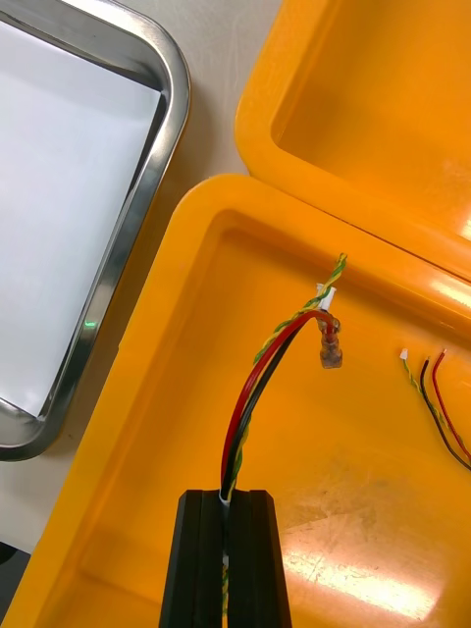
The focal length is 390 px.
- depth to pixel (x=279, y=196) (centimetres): 16.4
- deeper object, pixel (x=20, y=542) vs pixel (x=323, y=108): pixel (x=20, y=542)
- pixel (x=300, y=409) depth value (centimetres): 24.9
